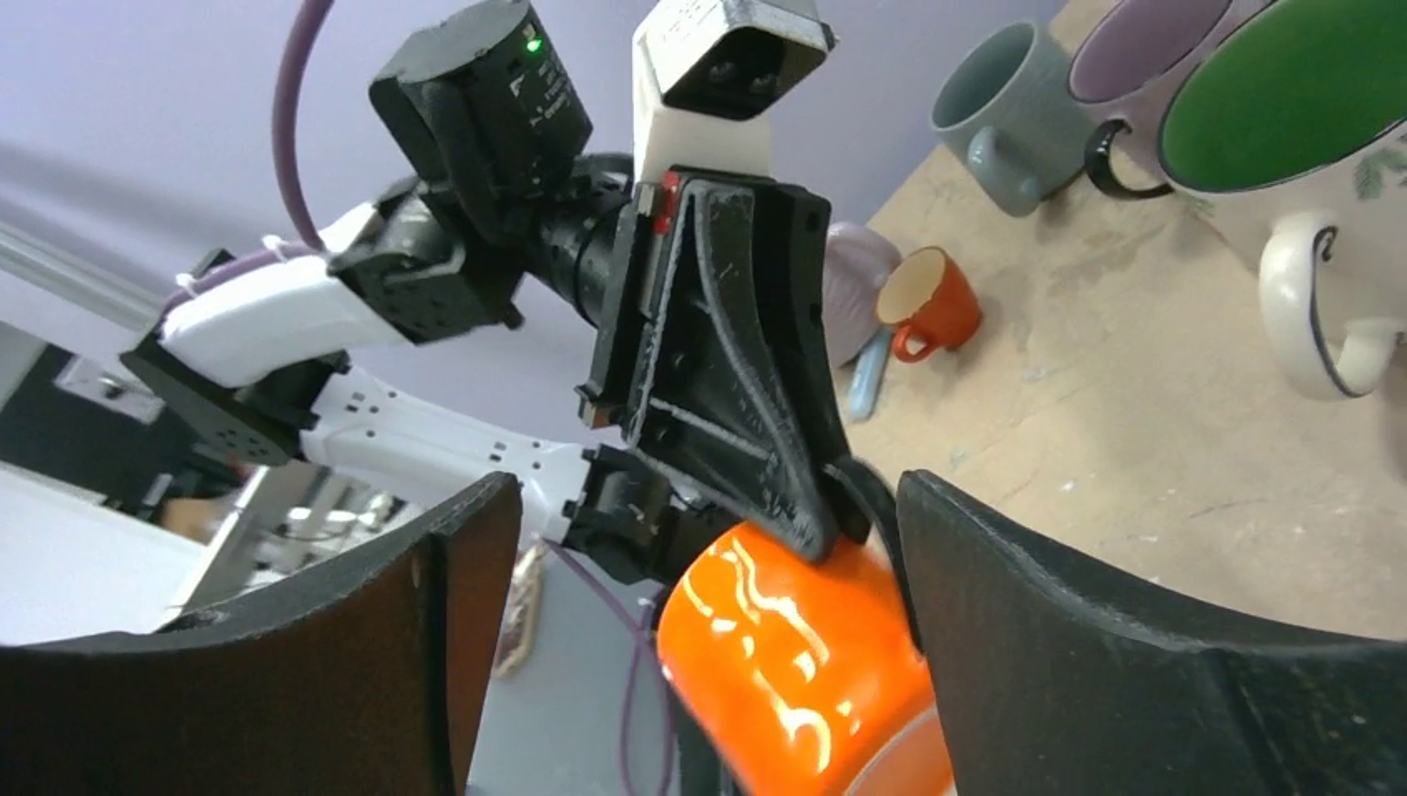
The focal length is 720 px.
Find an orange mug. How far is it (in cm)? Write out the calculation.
Position in the image: (925, 305)
Edges: (907, 258), (944, 348)
Size in pixels = sqrt((944 - 907)^2 + (348 - 258)^2) = 97 px
Actual size ≈ 7.0 cm
Distance = focal length * actual size / size in pixels = 720 * 7.0 / 97 = 52.0 cm
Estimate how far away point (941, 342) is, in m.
0.500
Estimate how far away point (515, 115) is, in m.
0.254
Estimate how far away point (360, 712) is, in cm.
8.3
